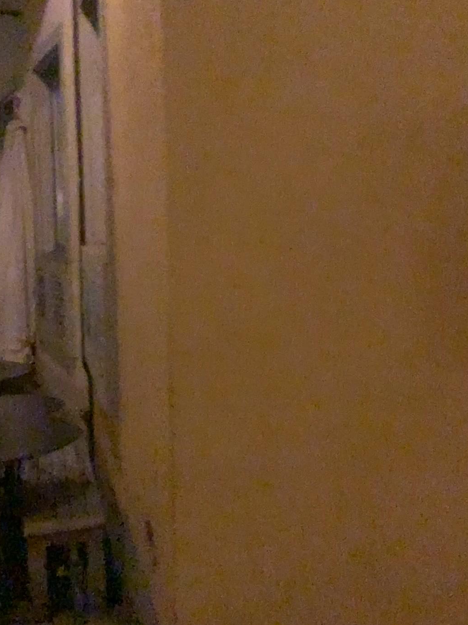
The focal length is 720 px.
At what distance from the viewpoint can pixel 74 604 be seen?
312cm

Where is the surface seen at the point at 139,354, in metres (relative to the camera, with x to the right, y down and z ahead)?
(-0.38, 0.17, 2.90)

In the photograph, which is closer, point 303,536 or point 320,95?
point 320,95

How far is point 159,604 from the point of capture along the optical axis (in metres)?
2.44

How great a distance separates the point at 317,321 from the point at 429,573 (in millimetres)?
763

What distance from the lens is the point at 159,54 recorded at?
73.4 inches

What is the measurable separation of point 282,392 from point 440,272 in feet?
1.70

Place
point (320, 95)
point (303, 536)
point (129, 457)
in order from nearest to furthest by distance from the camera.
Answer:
point (320, 95) < point (303, 536) < point (129, 457)

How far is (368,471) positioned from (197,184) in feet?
2.93

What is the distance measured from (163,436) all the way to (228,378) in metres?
0.28

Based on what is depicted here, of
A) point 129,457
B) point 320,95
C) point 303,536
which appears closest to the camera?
point 320,95

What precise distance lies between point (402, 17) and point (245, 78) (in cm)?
42

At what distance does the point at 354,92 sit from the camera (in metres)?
1.81

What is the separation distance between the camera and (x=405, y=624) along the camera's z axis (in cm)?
202

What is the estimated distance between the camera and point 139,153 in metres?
2.73

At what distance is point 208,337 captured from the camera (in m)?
1.95

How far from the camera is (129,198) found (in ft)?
9.61

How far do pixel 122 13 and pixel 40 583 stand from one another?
2431 mm

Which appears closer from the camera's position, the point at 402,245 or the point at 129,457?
the point at 402,245

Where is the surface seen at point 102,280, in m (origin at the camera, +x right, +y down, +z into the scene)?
(-0.60, -0.15, 3.29)

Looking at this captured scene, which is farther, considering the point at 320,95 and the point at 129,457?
the point at 129,457

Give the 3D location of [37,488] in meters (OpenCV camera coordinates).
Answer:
(-0.97, 0.87, 3.61)

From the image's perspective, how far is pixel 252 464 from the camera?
6.54 ft
